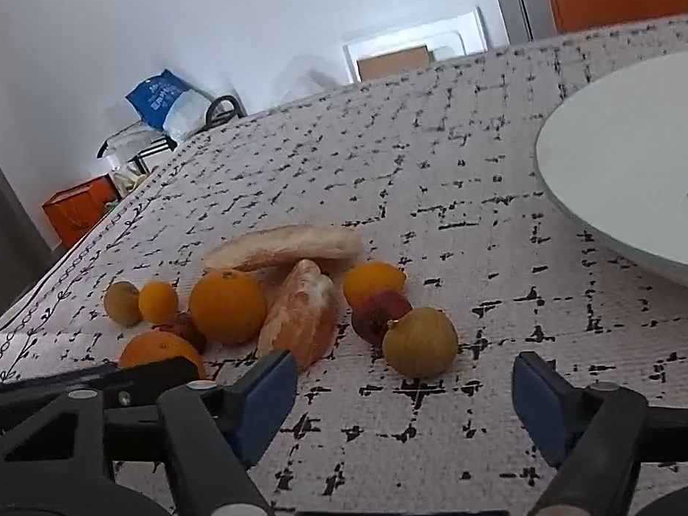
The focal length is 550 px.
Operator: When shrinking the frame from the right edge only, which survives the crop longest, the large orange located at <229, 308> or the brown fruit located at <421, 342>? Format: JSON
Robot: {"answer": "the large orange"}
Operator: With view-space z negative in front of the camera, would the brown fruit located at <421, 342> or the brownish-green fruit located at <122, 299> have a z of greater magnitude? Answer the brown fruit located at <421, 342> or the brownish-green fruit located at <122, 299>. Format: JSON
Robot: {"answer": "the brownish-green fruit"}
Operator: If a vertical line swept across the image from left to right, which would it hit last: the brown fruit located at <421, 342> or the large orange located at <229, 308>? Format: JSON
Robot: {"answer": "the brown fruit"}
Operator: If a depth image from this camera shows near things brighter, would the brown fruit located at <421, 342> appear brighter than the brownish-green fruit located at <122, 299>? Format: JSON
Robot: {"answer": "yes"}
